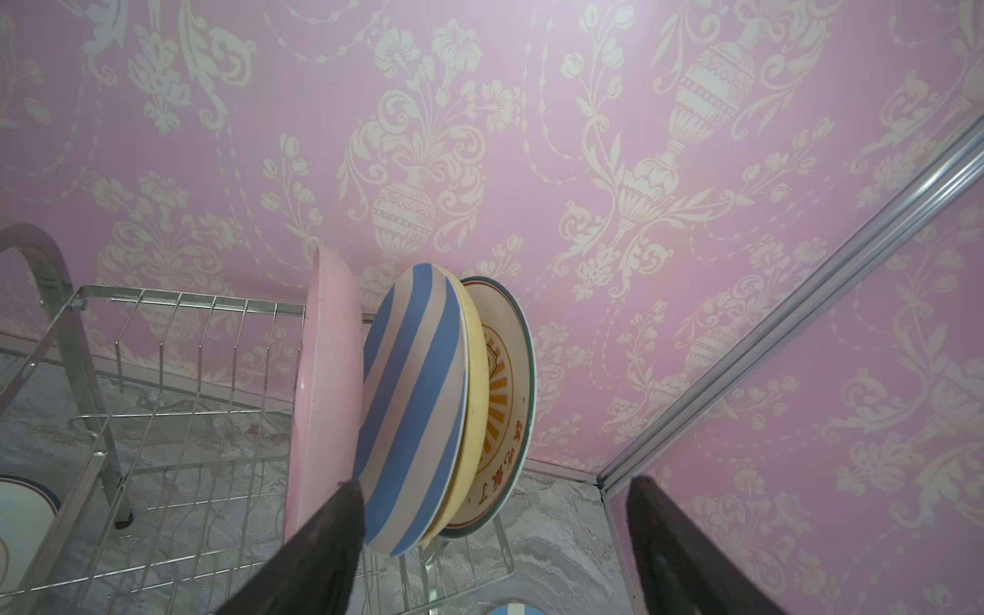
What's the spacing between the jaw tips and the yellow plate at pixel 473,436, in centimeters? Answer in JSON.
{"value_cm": 11.1}
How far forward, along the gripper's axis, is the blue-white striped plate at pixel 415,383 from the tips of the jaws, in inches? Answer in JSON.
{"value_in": 5.8}
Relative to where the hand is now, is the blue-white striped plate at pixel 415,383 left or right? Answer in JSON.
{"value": "left"}
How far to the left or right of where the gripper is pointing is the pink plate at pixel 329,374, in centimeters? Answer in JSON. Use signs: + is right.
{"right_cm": -8.0}
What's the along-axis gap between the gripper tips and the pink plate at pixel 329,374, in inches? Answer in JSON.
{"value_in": 2.8}
